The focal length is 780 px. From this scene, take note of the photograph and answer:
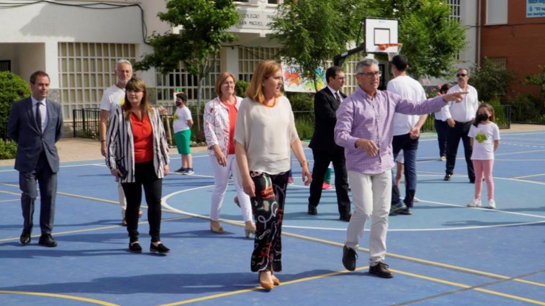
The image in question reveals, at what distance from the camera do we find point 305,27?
25.0 metres

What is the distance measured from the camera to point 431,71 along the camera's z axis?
32188mm

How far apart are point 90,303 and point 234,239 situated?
2.73 m

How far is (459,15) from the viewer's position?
40.7 meters

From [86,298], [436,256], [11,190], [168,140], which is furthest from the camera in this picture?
[168,140]

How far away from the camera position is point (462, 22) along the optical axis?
1575 inches

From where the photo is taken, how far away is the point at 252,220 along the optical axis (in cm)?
845

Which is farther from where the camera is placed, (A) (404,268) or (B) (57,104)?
(B) (57,104)

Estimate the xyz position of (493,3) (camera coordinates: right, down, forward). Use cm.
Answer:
(1151, -779, 4059)

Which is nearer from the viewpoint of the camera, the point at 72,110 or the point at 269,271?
the point at 269,271

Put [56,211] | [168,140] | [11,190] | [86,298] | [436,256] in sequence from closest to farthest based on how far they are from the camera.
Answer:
[86,298], [436,256], [56,211], [11,190], [168,140]

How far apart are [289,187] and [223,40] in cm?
1172

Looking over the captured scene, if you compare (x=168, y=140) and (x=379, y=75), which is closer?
(x=379, y=75)

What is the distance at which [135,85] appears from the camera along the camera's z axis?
25.2 feet

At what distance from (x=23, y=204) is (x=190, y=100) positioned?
20.4m

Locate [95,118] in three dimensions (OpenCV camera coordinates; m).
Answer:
(-5.61, -1.09, 24.67)

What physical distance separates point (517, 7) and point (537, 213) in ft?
105

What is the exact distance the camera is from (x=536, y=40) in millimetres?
38719

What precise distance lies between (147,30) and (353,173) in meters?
20.7

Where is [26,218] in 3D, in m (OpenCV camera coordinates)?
(-2.64, 0.70, 8.34)

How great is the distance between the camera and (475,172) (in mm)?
10742

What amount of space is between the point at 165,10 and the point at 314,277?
20.5m

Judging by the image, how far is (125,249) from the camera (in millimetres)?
8109
